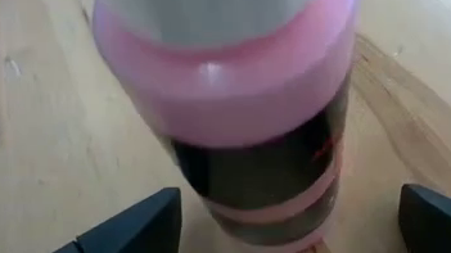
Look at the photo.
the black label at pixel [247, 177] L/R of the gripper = left
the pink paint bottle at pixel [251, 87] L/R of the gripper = left
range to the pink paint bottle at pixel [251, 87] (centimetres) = 5
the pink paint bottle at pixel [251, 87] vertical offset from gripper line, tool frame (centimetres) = 4 up
